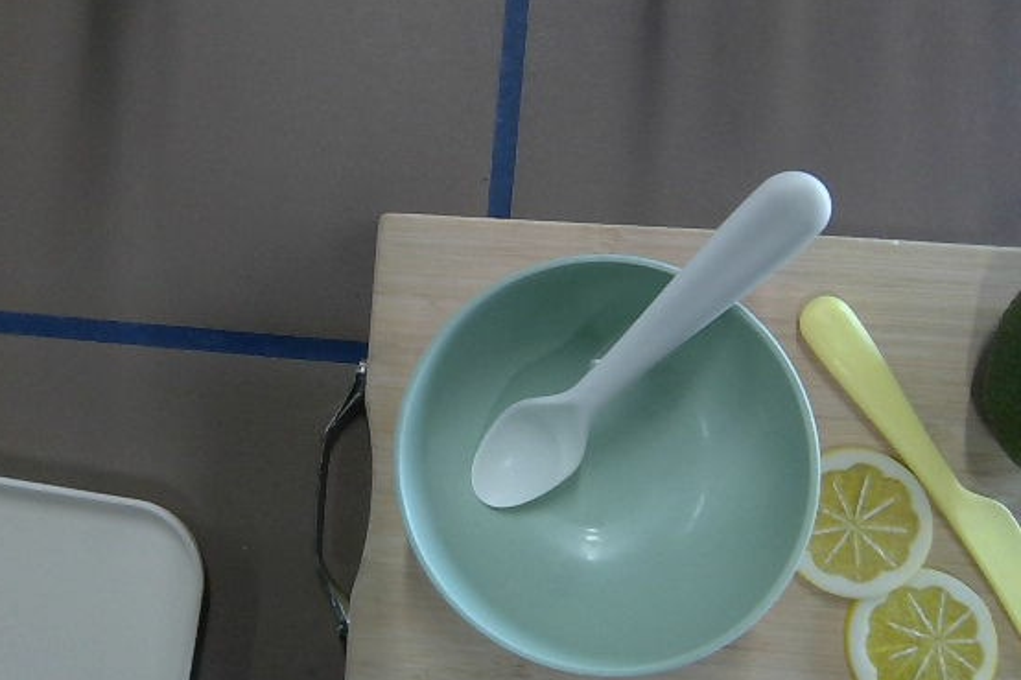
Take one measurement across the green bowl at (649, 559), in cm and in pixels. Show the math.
True size ≈ 13.4 cm
Opposite edges: (607, 257), (607, 675)
Apparent size = 675 - 257 = 418 px
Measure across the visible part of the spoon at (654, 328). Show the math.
True size ≈ 16.0 cm
Opposite edges: (480, 498), (810, 177)
Apparent size = sqrt((810 - 480)^2 + (498 - 177)^2) = 460 px
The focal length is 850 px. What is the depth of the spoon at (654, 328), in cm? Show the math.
Distance = focal length * true size / apparent size = 850 * 16.0 / 460 = 29.6 cm
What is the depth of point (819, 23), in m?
0.365
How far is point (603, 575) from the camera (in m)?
0.313
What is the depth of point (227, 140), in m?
0.381
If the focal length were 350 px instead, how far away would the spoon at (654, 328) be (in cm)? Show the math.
Distance = focal length * true size / apparent size = 350 * 16.0 / 460 = 12.2 cm
